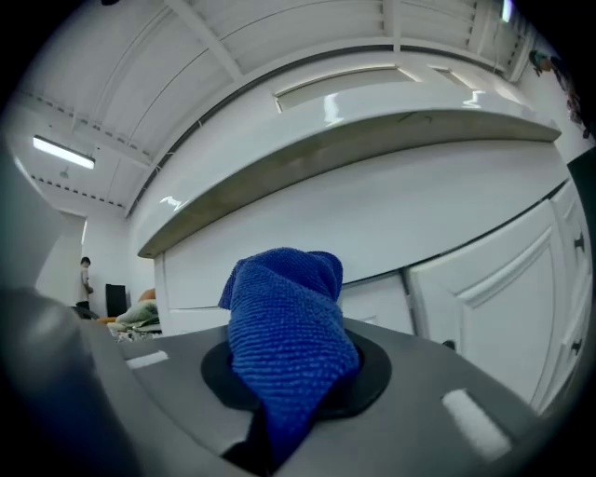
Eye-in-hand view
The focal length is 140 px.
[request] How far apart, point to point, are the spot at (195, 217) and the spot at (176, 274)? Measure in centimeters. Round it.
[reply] The distance of the spot at (195, 217) from the spot at (176, 274) is about 10 cm.
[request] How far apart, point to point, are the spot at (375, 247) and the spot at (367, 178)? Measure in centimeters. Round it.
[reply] The distance of the spot at (375, 247) from the spot at (367, 178) is about 5 cm.
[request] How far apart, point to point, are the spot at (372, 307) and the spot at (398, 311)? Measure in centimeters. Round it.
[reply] The distance of the spot at (372, 307) from the spot at (398, 311) is about 2 cm.
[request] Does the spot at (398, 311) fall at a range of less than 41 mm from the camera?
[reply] no
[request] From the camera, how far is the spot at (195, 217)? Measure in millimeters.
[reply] The spot at (195, 217) is at a depth of 125 mm.
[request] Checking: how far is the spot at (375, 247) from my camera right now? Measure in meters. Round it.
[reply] From the lens, the spot at (375, 247) is about 0.09 m away.
